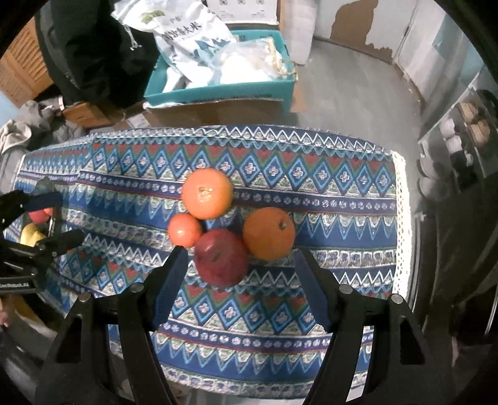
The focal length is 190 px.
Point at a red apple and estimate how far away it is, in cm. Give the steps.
Position in the image: (220, 253)
Edge pixels: (211, 230), (231, 286)
Apparent size = sqrt((231 - 211)^2 + (286 - 230)^2) = 59 px
Physical size ≈ 6.8 cm
Distance = focal length * physical size / apparent size = 190 * 6.8 / 59 = 21.9 cm
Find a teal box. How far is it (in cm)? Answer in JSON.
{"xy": [280, 89], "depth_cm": 36.3}
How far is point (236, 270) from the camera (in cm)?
20.2
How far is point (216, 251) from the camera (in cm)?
20.5
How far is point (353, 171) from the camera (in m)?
0.253
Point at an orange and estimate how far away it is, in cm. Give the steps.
Position in the image: (268, 232)
Edge pixels: (258, 209), (280, 257)
Apparent size = sqrt((280 - 258)^2 + (257 - 209)^2) = 53 px
Physical size ≈ 6.2 cm
Distance = focal length * physical size / apparent size = 190 * 6.2 / 53 = 22.2 cm
